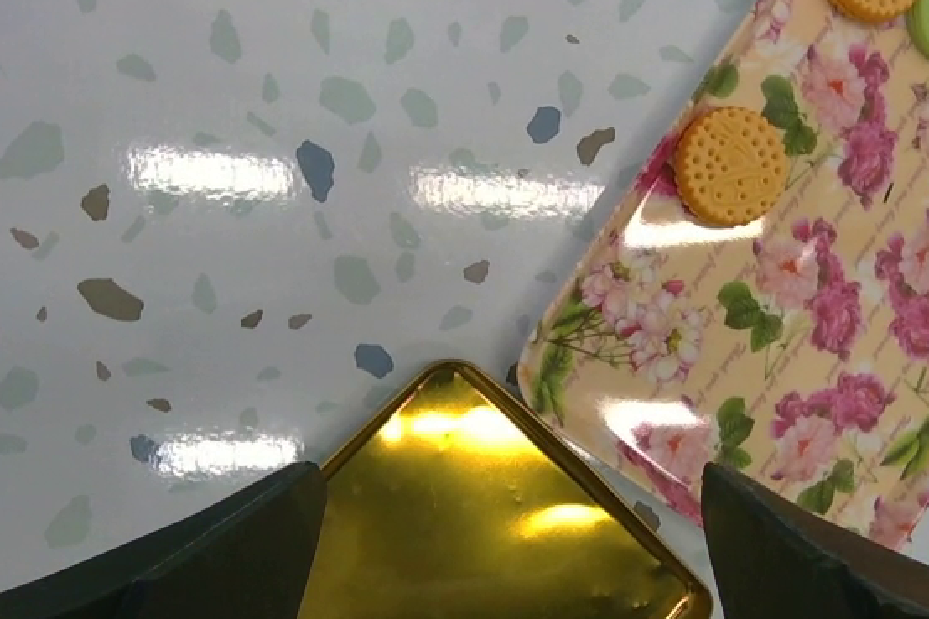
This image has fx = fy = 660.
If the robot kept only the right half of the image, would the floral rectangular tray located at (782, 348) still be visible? yes
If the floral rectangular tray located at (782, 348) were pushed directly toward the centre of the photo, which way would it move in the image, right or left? left
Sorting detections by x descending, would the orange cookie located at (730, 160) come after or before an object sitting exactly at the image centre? before
